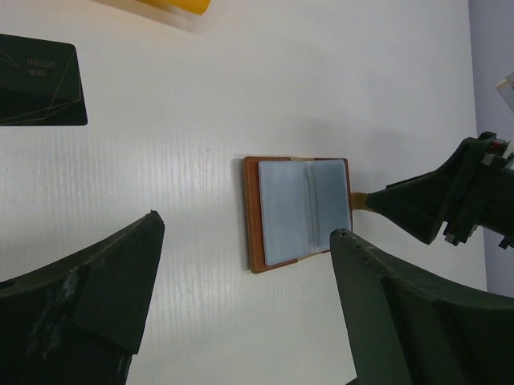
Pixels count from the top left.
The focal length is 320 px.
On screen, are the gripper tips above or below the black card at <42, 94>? below
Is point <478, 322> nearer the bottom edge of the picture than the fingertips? yes
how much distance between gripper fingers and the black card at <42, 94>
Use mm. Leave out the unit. 157
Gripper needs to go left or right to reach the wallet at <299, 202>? right
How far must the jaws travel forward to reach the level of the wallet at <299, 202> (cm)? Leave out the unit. 11.3
